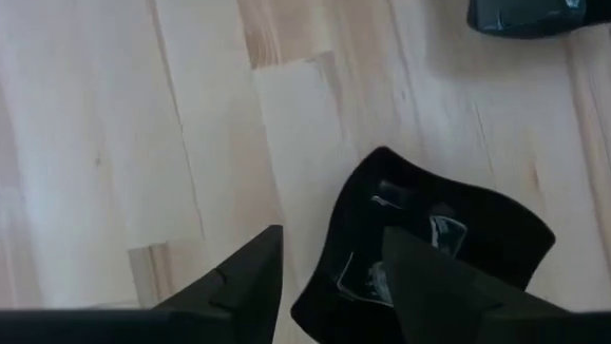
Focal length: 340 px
From the camera's point of view, is the surface at (87, 306) more than 0.1 m away? Write 1 for yes and 0 for no. 1
Range to the glossy dish at (493, 234)? 0.143 m
I want the one farther from the camera, the surface at (404, 271) or the surface at (487, 115). The surface at (487, 115)
Estimate how far from the lens the surface at (15, 232) is. 0.185 m
